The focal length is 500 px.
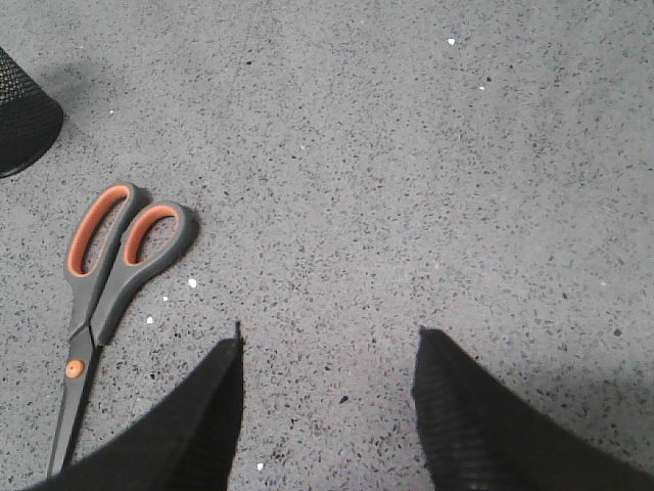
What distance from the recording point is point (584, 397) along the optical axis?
0.732ft

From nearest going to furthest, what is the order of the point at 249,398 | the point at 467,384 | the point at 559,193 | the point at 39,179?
the point at 467,384
the point at 249,398
the point at 559,193
the point at 39,179

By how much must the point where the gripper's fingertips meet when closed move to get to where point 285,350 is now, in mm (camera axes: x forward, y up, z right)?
(145, -29, -24)

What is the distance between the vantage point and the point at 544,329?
9.46 inches

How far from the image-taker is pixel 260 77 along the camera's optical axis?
14.62 inches

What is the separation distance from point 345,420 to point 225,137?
0.676 feet

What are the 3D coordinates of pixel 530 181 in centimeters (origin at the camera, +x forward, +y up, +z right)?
(28.1, 3.0, 11.2)

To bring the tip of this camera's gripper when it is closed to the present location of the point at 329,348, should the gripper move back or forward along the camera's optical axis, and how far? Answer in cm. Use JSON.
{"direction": "forward", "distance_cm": 14.1}

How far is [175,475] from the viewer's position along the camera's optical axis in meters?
0.07

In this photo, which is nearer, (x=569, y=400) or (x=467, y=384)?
(x=467, y=384)

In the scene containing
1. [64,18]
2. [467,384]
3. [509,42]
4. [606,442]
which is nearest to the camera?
[467,384]

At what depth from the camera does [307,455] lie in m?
0.23

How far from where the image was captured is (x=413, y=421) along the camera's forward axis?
0.763 feet

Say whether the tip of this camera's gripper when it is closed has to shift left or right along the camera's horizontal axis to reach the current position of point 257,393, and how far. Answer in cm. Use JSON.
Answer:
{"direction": "left", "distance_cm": 3.8}

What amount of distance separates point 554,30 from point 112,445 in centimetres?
35.7

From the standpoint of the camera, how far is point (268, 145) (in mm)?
336

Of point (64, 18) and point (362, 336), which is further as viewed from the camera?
point (64, 18)

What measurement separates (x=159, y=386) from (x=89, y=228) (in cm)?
12.0

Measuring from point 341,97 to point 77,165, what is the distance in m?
0.20

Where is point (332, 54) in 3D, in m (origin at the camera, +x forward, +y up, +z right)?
(0.367, 0.132, 0.001)

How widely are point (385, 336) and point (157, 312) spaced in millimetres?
133

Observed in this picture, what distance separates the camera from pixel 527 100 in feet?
1.01

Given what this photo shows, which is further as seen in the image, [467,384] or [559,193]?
[559,193]

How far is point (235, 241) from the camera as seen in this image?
0.30m

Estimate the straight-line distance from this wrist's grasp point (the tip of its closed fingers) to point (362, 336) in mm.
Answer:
142

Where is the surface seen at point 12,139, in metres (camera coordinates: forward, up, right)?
(0.371, 0.070, -0.233)

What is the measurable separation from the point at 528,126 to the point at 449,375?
247 millimetres
